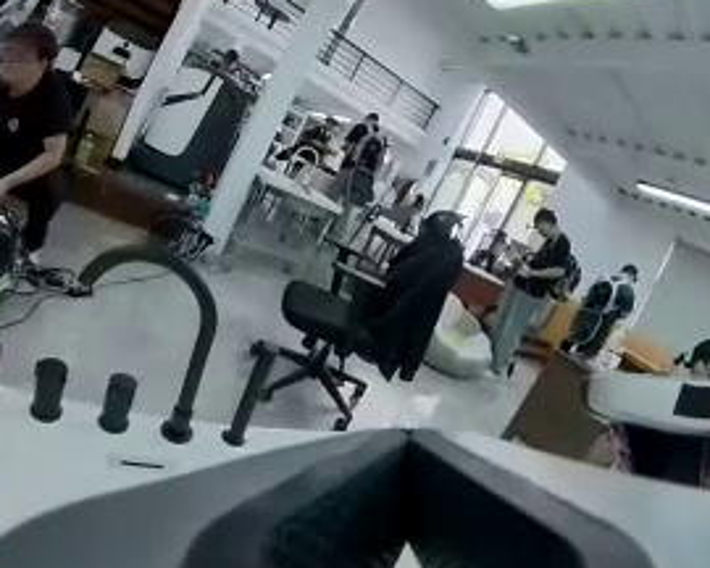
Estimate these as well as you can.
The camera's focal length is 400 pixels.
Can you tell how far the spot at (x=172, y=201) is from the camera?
about 2.55 m
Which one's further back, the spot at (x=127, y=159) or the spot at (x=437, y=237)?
the spot at (x=127, y=159)
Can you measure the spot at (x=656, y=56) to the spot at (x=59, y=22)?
about 4.17 m
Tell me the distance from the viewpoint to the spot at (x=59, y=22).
about 2.32 m
